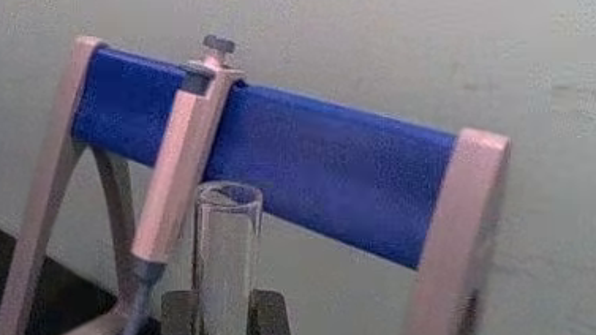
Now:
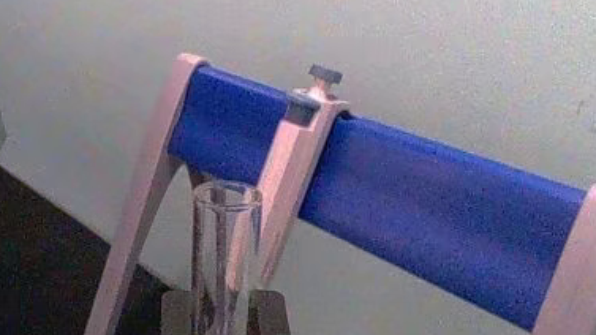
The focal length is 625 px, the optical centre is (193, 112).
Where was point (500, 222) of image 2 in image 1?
[386, 172]
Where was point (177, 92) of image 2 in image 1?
[77, 75]
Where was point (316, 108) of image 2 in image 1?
[212, 76]
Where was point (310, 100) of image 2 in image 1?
[205, 69]
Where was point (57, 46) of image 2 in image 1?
out of view
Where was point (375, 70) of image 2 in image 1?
[271, 45]
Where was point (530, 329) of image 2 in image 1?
[416, 269]
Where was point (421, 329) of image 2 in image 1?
[328, 292]
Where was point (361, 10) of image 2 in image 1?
out of view
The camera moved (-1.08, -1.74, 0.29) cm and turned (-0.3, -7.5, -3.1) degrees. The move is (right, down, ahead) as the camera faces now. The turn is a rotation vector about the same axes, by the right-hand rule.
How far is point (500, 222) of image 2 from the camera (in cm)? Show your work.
Same point in image 1: (386, 172)
Lens distortion: small
Corrected for the turn = (386, 172) rotated by (0.3, 7.5, 3.1) degrees = (476, 185)
Disparity in y = 185 − 222 = -37 px
Pixels from centre = 185 − 112 = 73 px
Depth = (focal length × move down − pixels from centre × move ahead) ÷ disparity = (625 × (-1.74) − 73 × 0.29) ÷ (-37) = (-1087.5 − 21.17) ÷ (-37) = -1108.67 ÷ (-37) = 30.0 cm
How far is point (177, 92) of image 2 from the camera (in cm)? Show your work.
Same point in image 1: (77, 75)
Lens distortion: small
Corrected for the turn = (77, 75) rotated by (0.3, 7.5, 3.1) degrees = (162, 68)
Disparity in y = 68 − 92 = -24 px
Pixels from centre = 68 − 112 = -44 px
Depth = (focal length × move down − pixels from centre × move ahead) ÷ disparity = (625 × (-1.74) − (-44) × 0.29) ÷ (-24) = (-1087.5 − (-12.76)) ÷ (-24) = -1074.74 ÷ (-24) = 44.8 cm
